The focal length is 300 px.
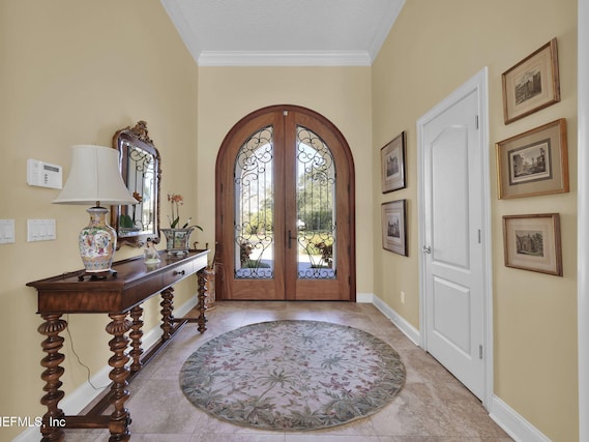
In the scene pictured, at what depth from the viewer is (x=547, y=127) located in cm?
153

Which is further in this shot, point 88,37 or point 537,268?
point 88,37

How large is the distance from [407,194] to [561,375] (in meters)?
2.03

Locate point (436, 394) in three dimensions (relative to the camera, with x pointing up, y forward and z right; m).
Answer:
(-1.22, 2.14, 0.99)

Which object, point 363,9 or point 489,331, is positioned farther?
point 363,9

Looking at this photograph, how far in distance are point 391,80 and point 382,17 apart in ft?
2.50

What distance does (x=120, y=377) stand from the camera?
160cm

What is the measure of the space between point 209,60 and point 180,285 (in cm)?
322

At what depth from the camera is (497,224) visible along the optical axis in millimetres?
1913

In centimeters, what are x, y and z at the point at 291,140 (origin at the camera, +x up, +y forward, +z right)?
(118, 440, -5)

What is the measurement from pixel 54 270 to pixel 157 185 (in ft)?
4.79

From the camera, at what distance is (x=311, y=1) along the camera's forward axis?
335 cm

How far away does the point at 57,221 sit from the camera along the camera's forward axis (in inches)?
68.3

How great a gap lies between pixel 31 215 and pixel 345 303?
3.68m

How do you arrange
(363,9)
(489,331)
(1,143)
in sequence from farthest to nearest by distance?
(363,9) → (489,331) → (1,143)

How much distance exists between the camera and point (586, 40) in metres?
1.18

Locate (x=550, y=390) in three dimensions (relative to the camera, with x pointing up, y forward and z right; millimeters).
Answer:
(-847, 1552, 1271)

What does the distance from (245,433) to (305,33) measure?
4.27 m

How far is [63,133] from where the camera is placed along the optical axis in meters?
1.77

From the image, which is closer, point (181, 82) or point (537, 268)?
point (537, 268)

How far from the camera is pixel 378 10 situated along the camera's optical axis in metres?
3.53

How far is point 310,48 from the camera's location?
4.23 m

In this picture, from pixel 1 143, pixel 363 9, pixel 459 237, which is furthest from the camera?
pixel 363 9
